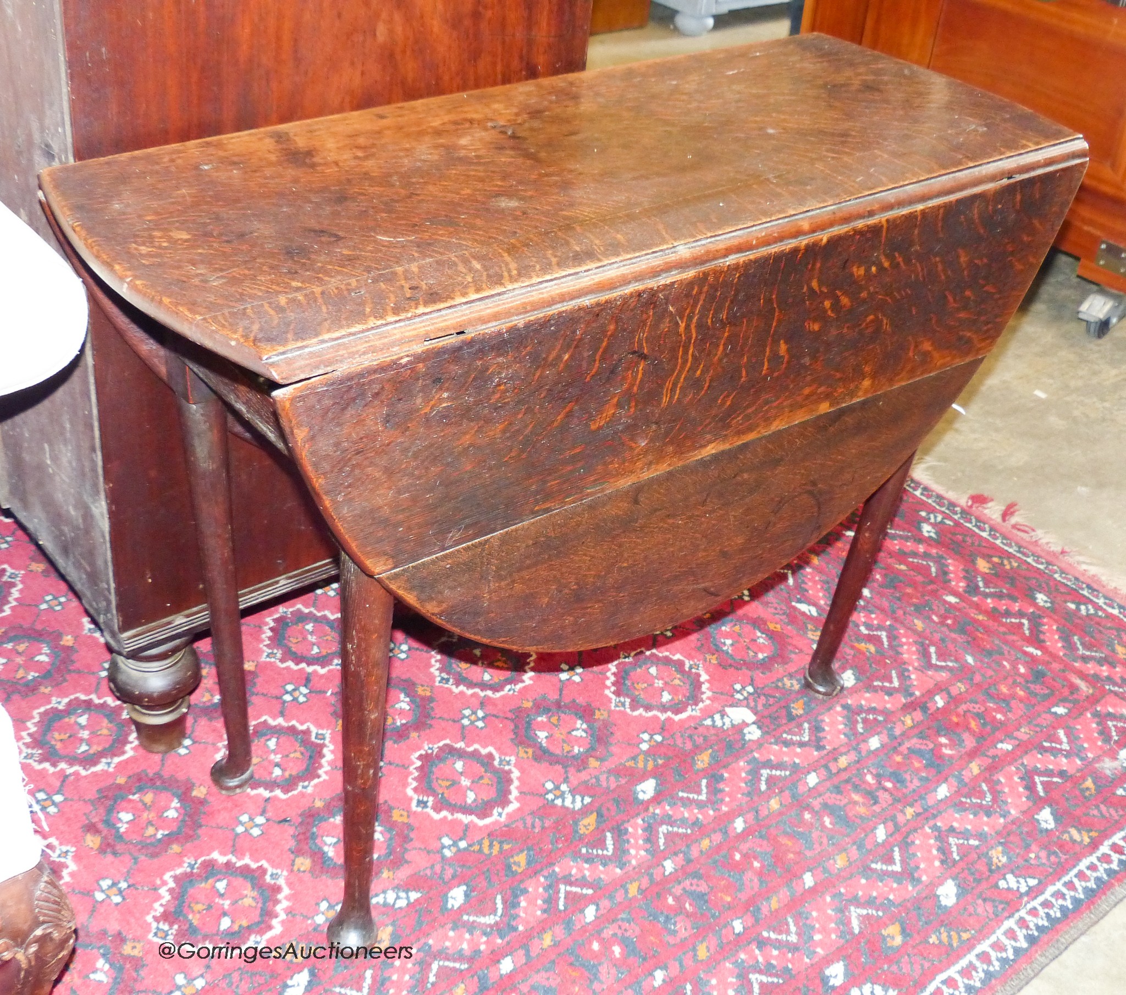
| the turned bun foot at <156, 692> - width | 0.1 m |
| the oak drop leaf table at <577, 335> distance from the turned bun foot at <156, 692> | 0.9 m |
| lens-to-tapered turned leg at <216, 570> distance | 2.3 m |
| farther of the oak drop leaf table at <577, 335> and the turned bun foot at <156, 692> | the turned bun foot |
